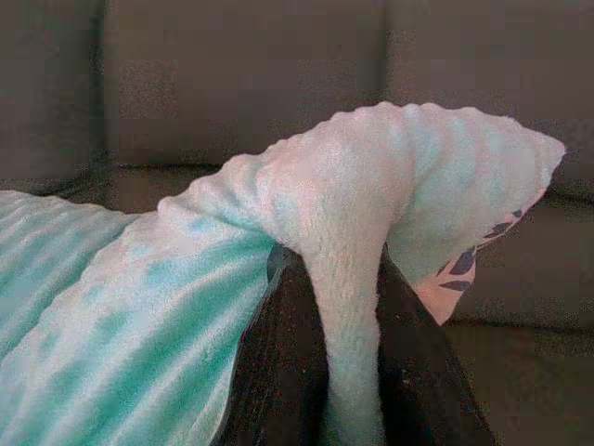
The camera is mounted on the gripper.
(1) Can you tell me whether the spot at (388, 87) or the spot at (438, 261) is closer to the camera? Tell me briefly.
Solution: Closer: the spot at (438, 261)
(2) What depth does the camera see the spot at (109, 318) at? (Unit: cm) Tell me briefly.
Solution: About 9.5 cm.
(3) I'm checking: the spot at (126, 311) further than 4 cm from the camera?
Solution: Yes.
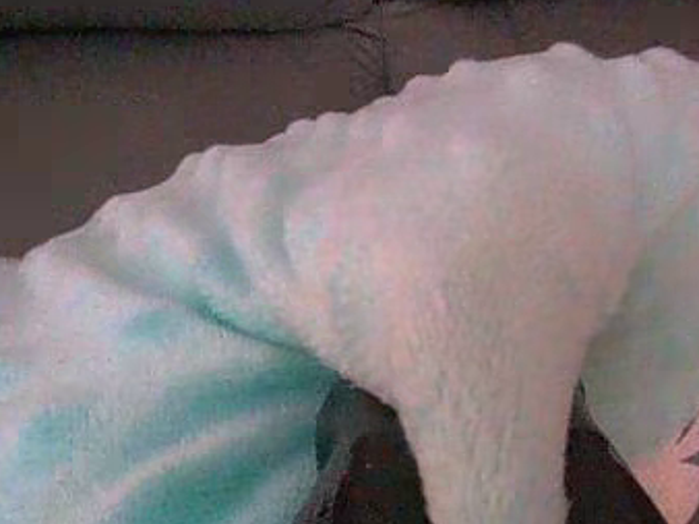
(4) Can you tell me whether the spot at (408, 365) or the spot at (166, 485) is closer to the camera? Tell me briefly.
Solution: Closer: the spot at (408, 365)
(5) What depth does the camera see the spot at (356, 444) at? (Unit: cm) Tell me briefly.
Solution: About 6.8 cm.
(6) I'm checking: the spot at (540, 94) further than 6 cm from the camera?
Solution: Yes.
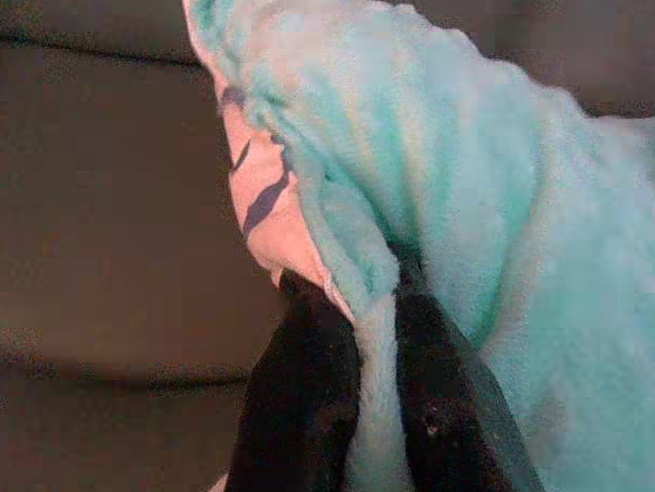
(7) Can you tell me whether the spot at (615, 341) or the spot at (78, 155) is closer to the camera? Tell me briefly.
Solution: Closer: the spot at (615, 341)
(8) What depth does the camera see the spot at (491, 145) at? (Unit: cm) Tell me briefly.
Solution: About 10.3 cm.
(9) I'm checking: the spot at (274, 446) further than 2.8 cm from the camera?
Solution: Yes.
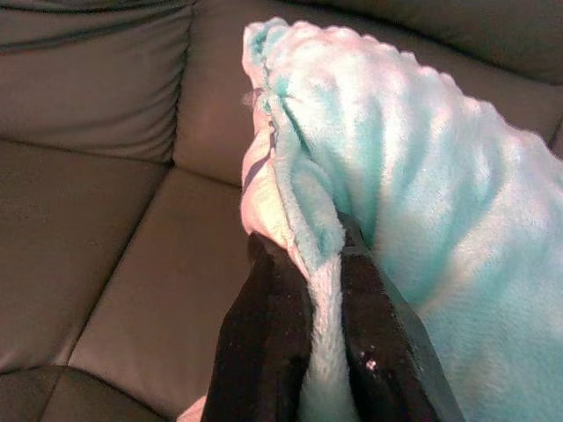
(10) Can you tell me whether the spot at (169, 141) or the spot at (427, 189) is closer to the camera? Tell me briefly.
Solution: Closer: the spot at (427, 189)
(11) What depth does the camera see the spot at (191, 317) at? (Unit: cm) Tell me briefly.
Solution: About 39.7 cm.
(12) I'm checking: the spot at (300, 23) further than 10 cm from the camera?
Solution: Yes.
